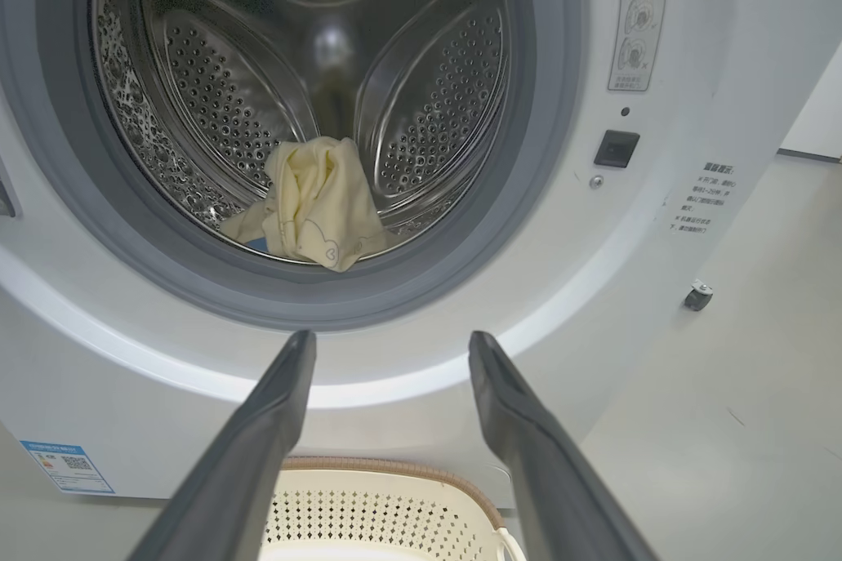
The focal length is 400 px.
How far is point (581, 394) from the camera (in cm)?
37.8
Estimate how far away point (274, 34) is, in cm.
51.1
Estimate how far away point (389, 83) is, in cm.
56.6
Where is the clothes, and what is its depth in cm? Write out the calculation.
Position in the image: (314, 205)
Endpoints: (298, 259), (330, 137)
Apparent size = √((330 - 298)² + (259 - 137)²) = 126 px
Physical size ≈ 12.1 cm
Depth = focal length · physical size / apparent size = 400 · 12.1 / 126 = 38.4 cm
